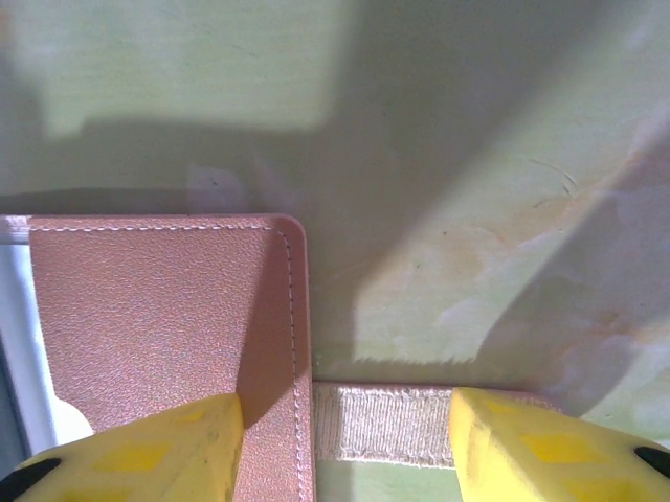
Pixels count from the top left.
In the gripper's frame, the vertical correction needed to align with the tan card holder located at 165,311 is 2.3 cm up.
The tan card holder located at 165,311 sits 4.6 cm from the gripper's fingertips.
